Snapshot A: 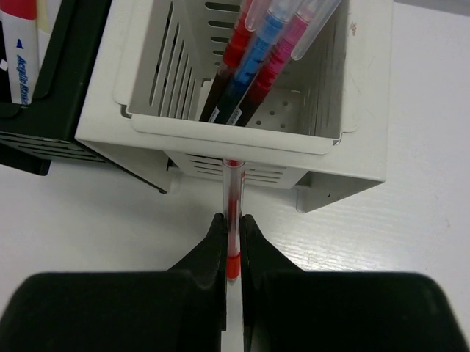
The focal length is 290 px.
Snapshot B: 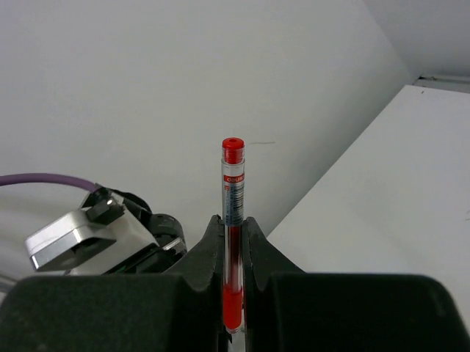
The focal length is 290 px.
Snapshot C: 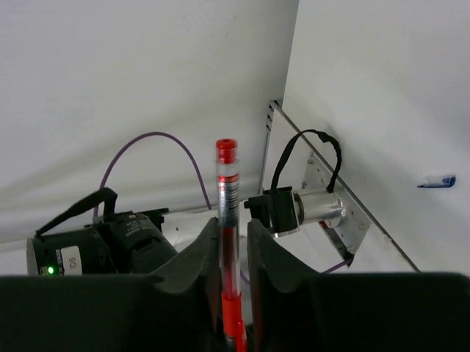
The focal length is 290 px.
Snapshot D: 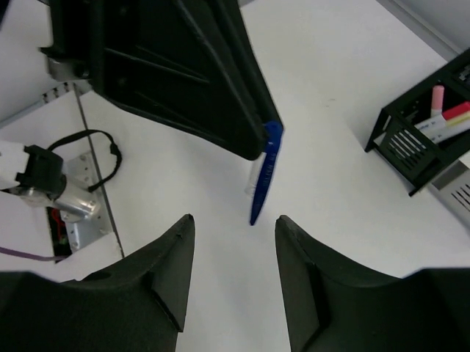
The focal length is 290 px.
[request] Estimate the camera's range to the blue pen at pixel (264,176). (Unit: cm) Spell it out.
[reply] thirteen centimetres
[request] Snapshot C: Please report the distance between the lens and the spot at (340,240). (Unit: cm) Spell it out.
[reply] fifty-five centimetres
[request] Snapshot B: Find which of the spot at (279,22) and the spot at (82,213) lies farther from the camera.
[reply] the spot at (279,22)
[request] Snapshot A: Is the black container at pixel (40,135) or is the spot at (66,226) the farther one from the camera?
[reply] the spot at (66,226)
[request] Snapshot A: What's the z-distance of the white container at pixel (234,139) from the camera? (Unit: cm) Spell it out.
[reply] ten centimetres
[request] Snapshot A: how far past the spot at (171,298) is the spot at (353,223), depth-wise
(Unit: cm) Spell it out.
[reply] eighteen centimetres
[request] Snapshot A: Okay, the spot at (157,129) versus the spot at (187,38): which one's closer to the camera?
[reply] the spot at (157,129)
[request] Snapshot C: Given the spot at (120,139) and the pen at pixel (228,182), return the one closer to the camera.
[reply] the pen at pixel (228,182)
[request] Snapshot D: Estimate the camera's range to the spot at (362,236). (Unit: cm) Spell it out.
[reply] forty-five centimetres
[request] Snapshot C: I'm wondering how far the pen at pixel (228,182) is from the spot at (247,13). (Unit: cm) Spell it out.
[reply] sixty-three centimetres
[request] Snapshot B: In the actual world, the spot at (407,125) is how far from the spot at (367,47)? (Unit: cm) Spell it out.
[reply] twenty-six centimetres
